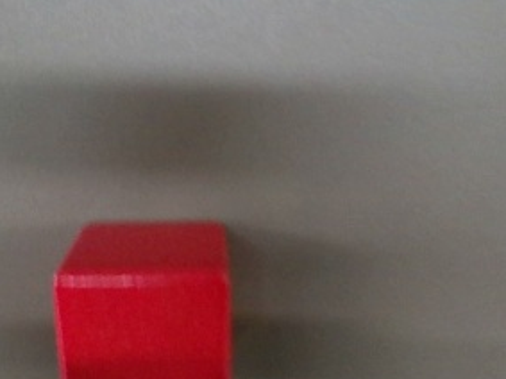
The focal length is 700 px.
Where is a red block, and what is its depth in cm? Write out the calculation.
Location: (138, 286)
Edges: (58, 322), (229, 322)
Size in the image = 229 - 58 = 171 px
Real size ≈ 4.9 cm
Depth = focal length · real size / size in the image = 700 · 4.9 / 171 = 20.1 cm
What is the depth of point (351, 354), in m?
0.25
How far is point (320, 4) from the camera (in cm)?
21.3
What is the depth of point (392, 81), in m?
0.22
